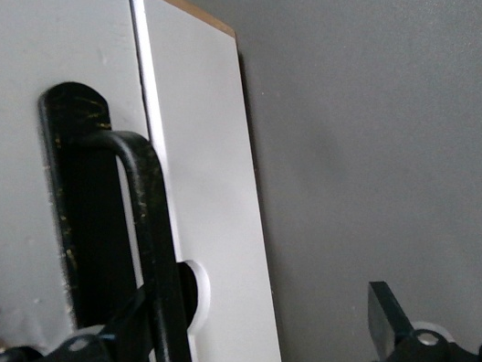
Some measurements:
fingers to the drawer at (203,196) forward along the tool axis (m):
0.05
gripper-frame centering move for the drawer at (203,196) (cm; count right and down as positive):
[-4, -4]
